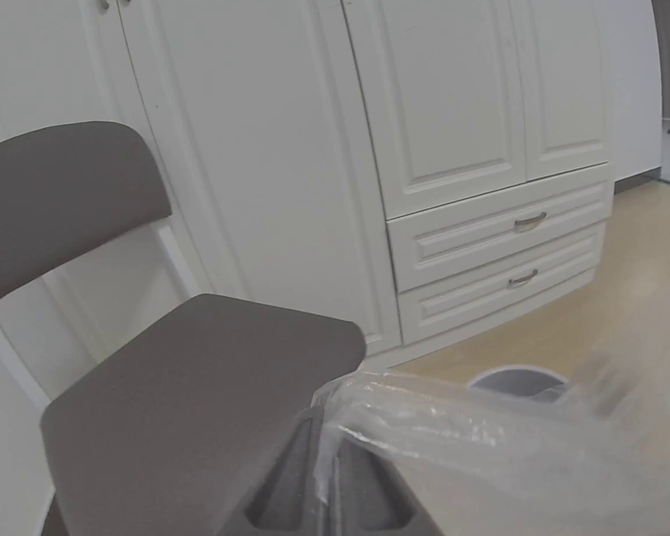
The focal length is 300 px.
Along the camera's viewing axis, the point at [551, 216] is 0.72 m out.
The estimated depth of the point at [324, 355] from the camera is 0.34 m.
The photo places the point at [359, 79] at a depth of 0.51 m.
